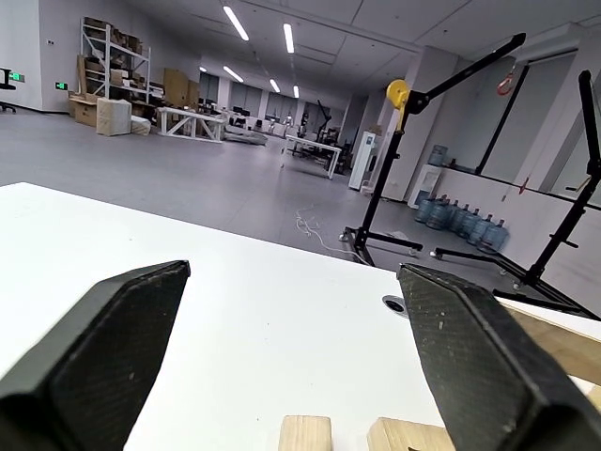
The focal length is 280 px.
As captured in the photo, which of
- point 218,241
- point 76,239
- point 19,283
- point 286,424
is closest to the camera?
point 286,424

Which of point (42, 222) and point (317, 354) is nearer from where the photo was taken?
point (317, 354)

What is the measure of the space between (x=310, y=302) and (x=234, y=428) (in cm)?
20.2

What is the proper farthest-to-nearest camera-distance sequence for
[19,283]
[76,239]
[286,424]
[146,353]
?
[76,239]
[19,283]
[286,424]
[146,353]

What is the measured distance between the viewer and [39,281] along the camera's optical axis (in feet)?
1.012

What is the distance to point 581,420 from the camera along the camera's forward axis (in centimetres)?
4.1

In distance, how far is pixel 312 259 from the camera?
0.524 m

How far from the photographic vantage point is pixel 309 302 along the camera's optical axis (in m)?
0.398

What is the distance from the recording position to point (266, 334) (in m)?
0.317

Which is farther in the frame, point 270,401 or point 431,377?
point 270,401

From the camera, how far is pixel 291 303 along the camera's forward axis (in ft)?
1.256

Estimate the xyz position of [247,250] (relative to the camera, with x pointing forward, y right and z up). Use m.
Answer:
(0.499, -0.093, -0.007)

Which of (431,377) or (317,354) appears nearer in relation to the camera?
(431,377)

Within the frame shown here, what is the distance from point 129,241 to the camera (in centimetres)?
43.2

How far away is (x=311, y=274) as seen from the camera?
47.3 centimetres

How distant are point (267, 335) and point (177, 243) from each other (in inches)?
9.44

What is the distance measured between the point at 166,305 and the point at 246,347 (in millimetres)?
229

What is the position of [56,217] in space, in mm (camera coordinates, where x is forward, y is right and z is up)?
(447, -381, 46)

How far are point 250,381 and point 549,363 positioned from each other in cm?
24.8

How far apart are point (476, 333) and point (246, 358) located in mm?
256

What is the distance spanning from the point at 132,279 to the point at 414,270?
0.079 meters

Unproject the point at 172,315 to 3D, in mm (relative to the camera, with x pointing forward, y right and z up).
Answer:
(86, -38, -21)

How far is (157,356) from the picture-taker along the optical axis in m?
0.077
